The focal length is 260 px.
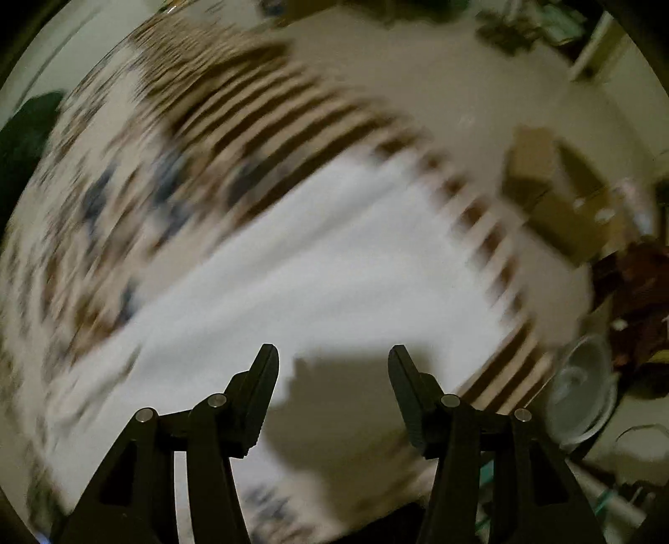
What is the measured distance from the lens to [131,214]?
216 millimetres

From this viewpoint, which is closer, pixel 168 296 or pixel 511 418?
pixel 511 418

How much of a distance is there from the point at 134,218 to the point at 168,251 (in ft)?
0.25

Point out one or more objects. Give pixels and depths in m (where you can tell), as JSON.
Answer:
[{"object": "white fan", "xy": [581, 393]}, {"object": "pants", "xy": [334, 267], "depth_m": 0.193}]

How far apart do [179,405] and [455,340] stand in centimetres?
24.4

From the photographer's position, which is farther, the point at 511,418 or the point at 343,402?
the point at 343,402

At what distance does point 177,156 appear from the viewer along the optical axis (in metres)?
0.22

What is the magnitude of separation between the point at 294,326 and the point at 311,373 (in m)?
0.04

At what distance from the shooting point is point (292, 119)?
0.708ft

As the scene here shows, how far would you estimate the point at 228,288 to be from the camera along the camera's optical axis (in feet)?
0.64

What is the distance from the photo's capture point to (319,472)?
0.17 metres

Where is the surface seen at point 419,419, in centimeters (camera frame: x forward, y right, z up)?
(7.2, 2.7, -4.4)

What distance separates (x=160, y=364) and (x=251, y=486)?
0.14 metres

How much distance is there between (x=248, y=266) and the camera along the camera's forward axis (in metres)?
0.20

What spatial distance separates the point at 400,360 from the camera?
0.10m

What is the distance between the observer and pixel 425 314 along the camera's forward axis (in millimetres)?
185

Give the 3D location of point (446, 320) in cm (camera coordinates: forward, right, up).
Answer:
(18.4, 8.5, -2.9)

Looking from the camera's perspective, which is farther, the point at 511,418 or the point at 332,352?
the point at 332,352
